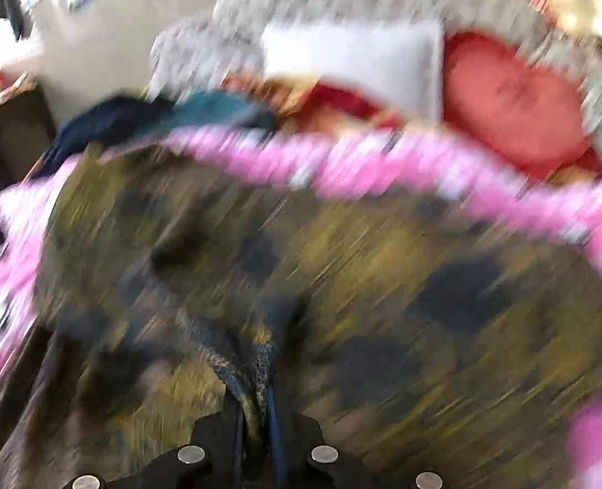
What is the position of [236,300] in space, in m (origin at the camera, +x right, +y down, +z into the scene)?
(-0.038, 0.033, 0.196)

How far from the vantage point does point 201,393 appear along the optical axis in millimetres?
159

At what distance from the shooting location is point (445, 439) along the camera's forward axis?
14.1 centimetres

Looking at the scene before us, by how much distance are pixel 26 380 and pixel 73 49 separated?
1.652 m

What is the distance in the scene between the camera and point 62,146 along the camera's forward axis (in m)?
0.489

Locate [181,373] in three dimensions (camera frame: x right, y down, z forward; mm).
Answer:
(-65, 70, 168)

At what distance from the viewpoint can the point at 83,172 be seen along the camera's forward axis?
264 millimetres

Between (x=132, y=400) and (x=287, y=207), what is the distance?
0.158 metres

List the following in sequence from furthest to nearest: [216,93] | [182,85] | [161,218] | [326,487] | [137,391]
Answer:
[182,85], [216,93], [161,218], [137,391], [326,487]

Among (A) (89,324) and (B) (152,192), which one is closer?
(A) (89,324)

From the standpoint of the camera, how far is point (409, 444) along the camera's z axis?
14.2 cm

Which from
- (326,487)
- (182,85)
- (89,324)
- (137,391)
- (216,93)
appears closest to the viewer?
(326,487)

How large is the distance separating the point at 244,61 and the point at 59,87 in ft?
3.985

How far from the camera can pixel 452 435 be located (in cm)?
14.2

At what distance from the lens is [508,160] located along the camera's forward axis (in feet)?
1.830

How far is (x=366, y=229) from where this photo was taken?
8.06 inches

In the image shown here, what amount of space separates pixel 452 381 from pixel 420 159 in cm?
29.1

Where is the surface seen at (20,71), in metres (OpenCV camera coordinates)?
(-1.460, -1.064, 1.211)

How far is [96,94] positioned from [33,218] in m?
1.347

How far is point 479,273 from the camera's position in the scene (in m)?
0.175

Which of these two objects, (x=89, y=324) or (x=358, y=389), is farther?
(x=89, y=324)

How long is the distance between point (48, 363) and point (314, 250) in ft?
0.610

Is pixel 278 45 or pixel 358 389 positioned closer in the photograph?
pixel 358 389
